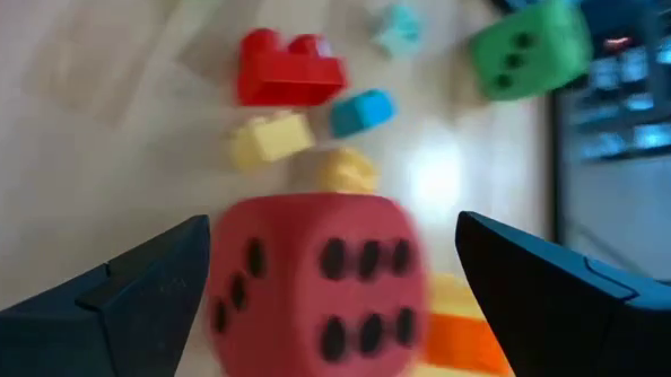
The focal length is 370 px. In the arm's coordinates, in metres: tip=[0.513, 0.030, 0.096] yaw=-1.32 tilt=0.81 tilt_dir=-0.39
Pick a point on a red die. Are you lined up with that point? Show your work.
Red die: at (315, 270)
Going straight down, the gripper lands at: (286, 242)
Offset right in the picture ~ 0.010 m
Offset up in the picture ~ -0.011 m
Picture right, in the arm's axes = (cos(yaw), sin(yaw)) = (cos(-1.32), sin(-1.32)) = (0.248, -0.969)
Picture up, in the arm's axes = (-sin(yaw), cos(yaw)) = (0.969, 0.248)
Move = offset right * picture right + offset up * picture up = 0.010 * (0.248, -0.969) + (-0.011) * (0.969, 0.248) = (-0.008, -0.012) m
New position = tip + move = (0.513, 0.030) + (-0.008, -0.012) = (0.505, 0.018) m
Length of the move = sqrt((-0.008)**2 + (-0.012)**2) = 0.014 m
Lined up (within 0.02 m)? 0.014 < 0.02, so yes
